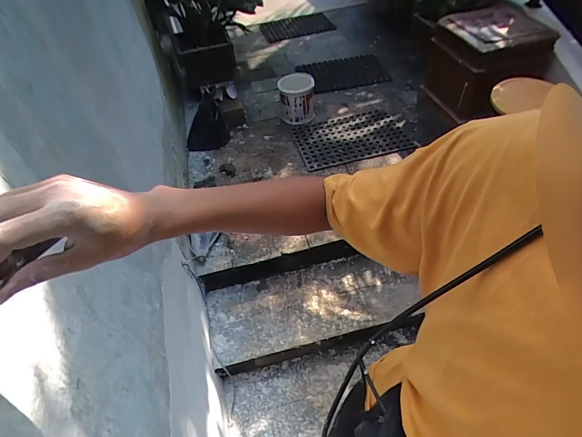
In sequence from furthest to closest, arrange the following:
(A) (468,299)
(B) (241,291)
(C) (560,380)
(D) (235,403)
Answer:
(B) (241,291) > (D) (235,403) > (A) (468,299) > (C) (560,380)

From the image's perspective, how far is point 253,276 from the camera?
1.404 metres

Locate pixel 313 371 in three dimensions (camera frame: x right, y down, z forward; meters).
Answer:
(0.082, 0.568, 1.316)

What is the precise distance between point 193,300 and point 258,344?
0.925ft

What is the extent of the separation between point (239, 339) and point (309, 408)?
1.113 ft

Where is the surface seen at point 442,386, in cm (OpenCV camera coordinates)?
(13.1, 14.5, 30.6)

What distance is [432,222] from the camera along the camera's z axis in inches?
12.41

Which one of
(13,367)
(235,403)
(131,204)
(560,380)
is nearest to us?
(560,380)

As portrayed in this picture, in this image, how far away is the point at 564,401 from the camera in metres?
0.194

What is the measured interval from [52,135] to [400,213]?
1.740 feet

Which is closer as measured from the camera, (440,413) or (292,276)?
(440,413)

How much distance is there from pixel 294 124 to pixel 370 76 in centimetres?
66.8

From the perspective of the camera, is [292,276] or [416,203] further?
[292,276]

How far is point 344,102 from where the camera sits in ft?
6.393

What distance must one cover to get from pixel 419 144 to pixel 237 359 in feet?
4.181

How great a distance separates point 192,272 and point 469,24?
5.306 feet

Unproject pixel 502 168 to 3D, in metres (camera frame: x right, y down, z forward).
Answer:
(0.146, -0.034, 0.243)

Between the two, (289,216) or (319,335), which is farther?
(319,335)

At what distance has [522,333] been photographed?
0.715 ft

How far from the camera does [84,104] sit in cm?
68.9

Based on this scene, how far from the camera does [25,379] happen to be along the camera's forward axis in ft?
1.216

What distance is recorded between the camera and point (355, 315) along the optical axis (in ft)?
4.257

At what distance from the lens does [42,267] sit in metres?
0.268
